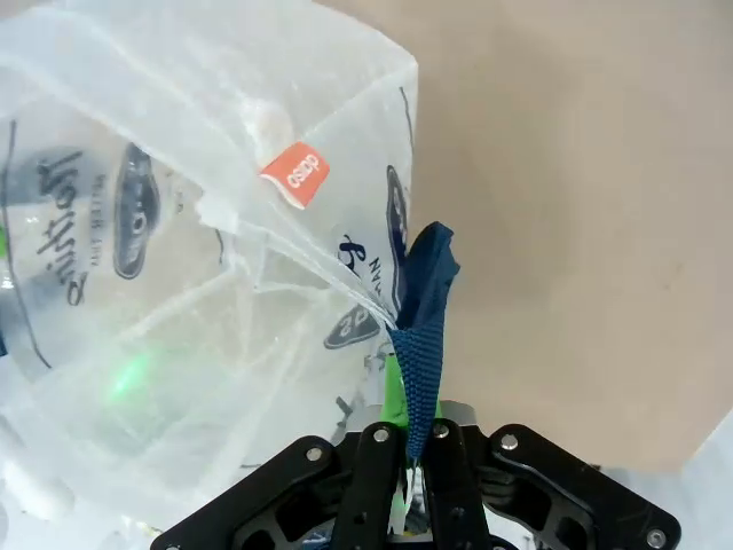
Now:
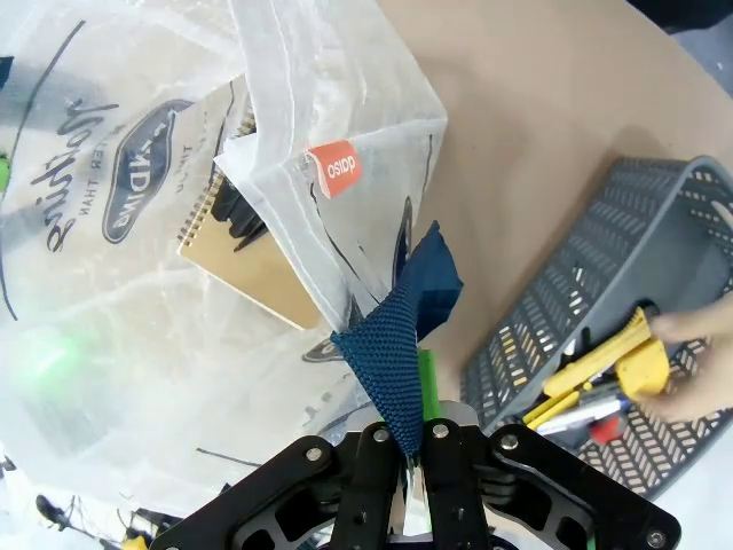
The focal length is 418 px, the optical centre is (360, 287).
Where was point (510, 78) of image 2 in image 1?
out of view
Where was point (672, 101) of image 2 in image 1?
out of view
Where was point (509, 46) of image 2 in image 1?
out of view
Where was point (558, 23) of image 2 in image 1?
out of view
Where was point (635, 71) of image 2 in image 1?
out of view
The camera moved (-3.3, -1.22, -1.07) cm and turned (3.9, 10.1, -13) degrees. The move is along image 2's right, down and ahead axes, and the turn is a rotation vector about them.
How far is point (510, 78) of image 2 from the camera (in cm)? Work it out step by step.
Same point in image 1: out of view, so can't triangulate
Depth ≈ 31.8 cm
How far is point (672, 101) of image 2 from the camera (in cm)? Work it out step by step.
Same point in image 1: out of view, so can't triangulate
Depth ≈ 28.7 cm
